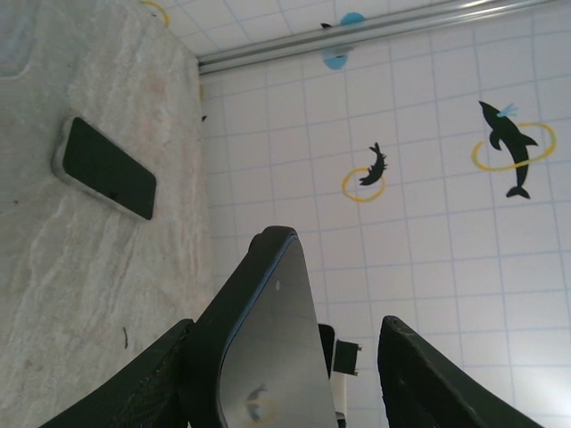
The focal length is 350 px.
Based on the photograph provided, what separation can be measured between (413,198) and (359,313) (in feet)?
0.79

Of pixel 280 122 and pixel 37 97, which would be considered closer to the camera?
pixel 37 97

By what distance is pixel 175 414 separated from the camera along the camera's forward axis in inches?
3.09

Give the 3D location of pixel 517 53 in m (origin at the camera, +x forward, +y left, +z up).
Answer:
(0.615, -0.413, 0.289)

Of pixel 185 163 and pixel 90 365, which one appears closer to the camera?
pixel 90 365

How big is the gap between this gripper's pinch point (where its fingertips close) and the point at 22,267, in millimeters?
306

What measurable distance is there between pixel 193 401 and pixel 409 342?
0.05 metres

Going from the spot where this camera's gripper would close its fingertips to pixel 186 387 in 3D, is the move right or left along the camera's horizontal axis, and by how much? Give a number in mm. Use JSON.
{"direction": "left", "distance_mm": 23}

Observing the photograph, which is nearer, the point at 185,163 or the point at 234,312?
the point at 234,312

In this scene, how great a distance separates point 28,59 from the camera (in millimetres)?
325

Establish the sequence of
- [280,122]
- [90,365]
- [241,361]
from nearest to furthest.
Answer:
[241,361]
[90,365]
[280,122]

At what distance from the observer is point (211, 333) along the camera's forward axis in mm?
82

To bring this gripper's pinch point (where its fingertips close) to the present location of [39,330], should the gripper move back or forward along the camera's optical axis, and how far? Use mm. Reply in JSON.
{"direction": "forward", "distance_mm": 214}

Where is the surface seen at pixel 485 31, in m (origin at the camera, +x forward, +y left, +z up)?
(0.627, -0.365, 0.334)

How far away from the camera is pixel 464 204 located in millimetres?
633

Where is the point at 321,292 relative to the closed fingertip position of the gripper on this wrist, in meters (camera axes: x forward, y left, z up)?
(0.594, -0.072, -0.117)

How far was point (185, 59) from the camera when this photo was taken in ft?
2.08

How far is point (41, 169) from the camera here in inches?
12.86

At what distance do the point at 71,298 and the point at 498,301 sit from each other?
65.8cm

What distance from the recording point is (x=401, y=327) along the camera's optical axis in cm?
8.3

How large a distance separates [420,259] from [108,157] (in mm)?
541

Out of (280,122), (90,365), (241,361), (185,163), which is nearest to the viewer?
(241,361)

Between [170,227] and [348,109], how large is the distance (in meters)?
0.40

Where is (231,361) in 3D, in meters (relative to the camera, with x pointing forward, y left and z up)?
(0.080, 0.012, -0.034)

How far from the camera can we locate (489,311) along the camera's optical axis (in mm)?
622

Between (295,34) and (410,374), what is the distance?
71.6cm

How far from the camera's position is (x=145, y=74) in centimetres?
50.7
